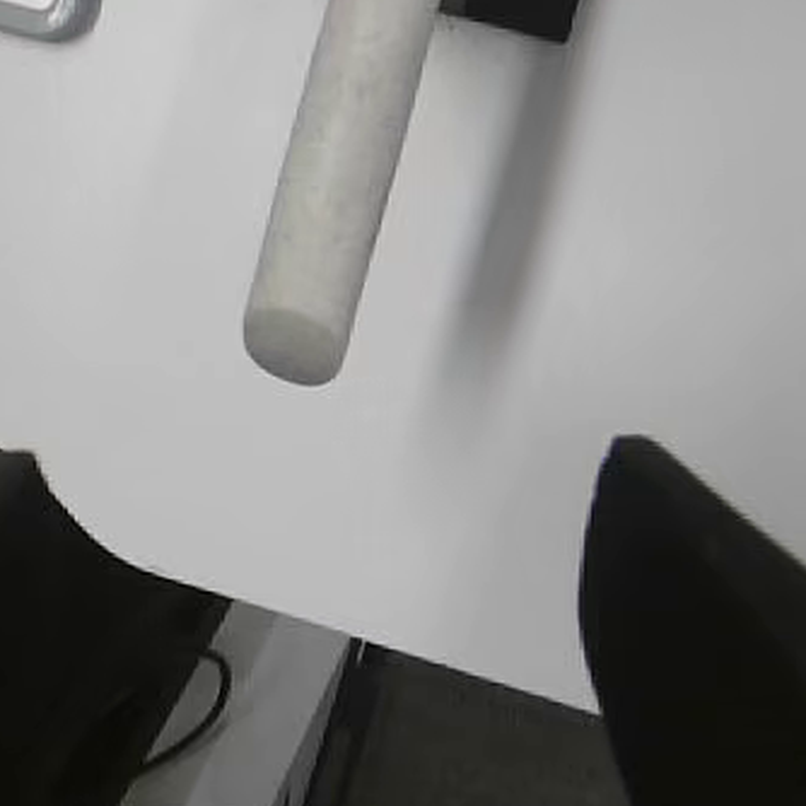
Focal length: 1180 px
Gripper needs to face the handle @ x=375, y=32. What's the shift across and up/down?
0.010 m to the right, 0.033 m up

